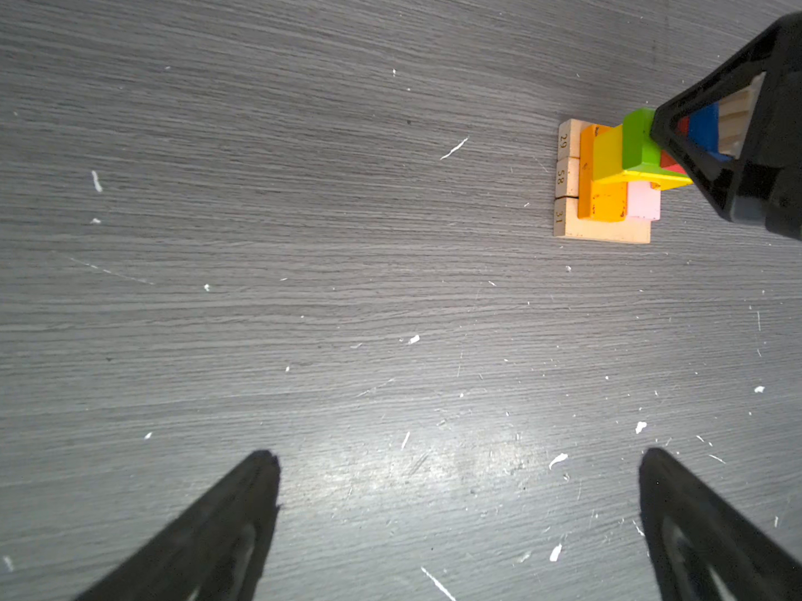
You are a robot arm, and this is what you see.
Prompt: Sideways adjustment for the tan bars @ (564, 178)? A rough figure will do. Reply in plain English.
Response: To be in line with the tan bars @ (564, 178), the fingertips should slide 80 millimeters to the right.

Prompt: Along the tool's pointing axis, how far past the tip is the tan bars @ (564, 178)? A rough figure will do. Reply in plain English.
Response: Looking down the gripper's axis, the fingertips are behind the tan bars @ (564, 178) by 192 millimeters.

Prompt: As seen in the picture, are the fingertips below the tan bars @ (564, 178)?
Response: Yes.

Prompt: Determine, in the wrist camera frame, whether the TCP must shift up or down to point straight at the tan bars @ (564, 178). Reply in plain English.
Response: Pointing the TCP at the tan bars @ (564, 178) means moving it in the image up.

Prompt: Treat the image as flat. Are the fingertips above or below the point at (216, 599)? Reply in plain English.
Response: The fingertips appear above the point at (216, 599) in the image.

